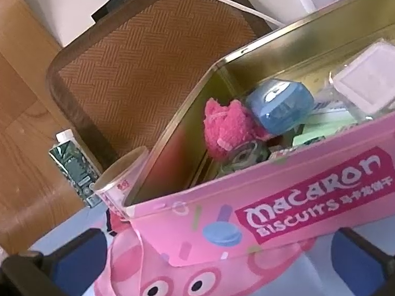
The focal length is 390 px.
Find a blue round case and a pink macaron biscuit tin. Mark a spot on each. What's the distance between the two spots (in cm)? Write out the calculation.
Blue round case: pixel (279, 107), depth ≈ 33.5 cm
Pink macaron biscuit tin: pixel (332, 191), depth ≈ 22.7 cm
Gap in the image plane ≈ 6.1 cm
Depth gap = 33.5 - 22.7 = 10.8 cm
Distance = √(gap in the image plane² + depth gap²) = √(6.1² + 10.8²) = 12.4 cm
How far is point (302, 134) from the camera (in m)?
0.340
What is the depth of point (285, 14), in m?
0.704
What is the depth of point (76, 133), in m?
0.658
